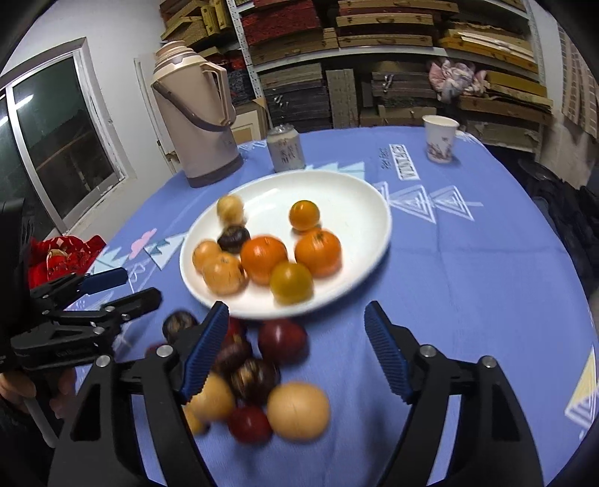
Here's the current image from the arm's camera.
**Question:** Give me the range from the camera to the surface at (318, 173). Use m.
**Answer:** 0.343 metres

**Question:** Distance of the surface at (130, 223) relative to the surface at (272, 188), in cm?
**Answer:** 40.1 centimetres

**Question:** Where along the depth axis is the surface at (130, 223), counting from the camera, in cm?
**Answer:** 47.2 centimetres

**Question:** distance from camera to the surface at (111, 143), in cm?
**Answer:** 100.1 centimetres

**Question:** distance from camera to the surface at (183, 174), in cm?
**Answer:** 63.6 centimetres

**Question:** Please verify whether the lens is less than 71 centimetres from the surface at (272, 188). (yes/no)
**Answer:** yes

